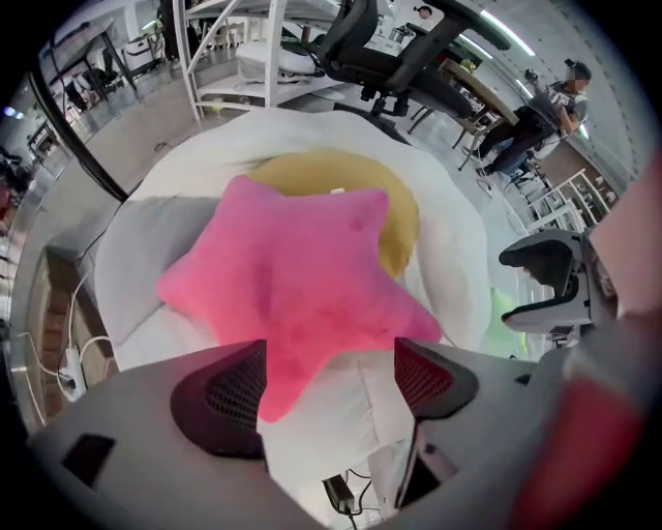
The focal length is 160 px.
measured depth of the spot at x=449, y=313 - 280 millimeters
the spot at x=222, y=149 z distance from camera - 251 millimeters
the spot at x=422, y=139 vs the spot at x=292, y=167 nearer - the spot at x=292, y=167
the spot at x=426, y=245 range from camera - 318 millimeters
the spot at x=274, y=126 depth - 290 millimeters
